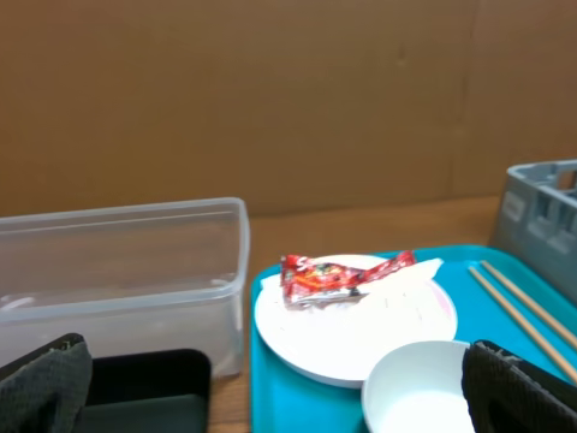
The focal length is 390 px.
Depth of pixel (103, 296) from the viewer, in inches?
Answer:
17.9
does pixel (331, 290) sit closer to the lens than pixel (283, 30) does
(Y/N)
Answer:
Y
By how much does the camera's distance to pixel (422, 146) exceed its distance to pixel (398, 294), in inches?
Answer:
10.5
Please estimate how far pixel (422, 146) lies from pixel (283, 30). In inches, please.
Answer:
10.7
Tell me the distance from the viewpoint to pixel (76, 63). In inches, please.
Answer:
20.9
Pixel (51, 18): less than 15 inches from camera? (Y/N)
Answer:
N
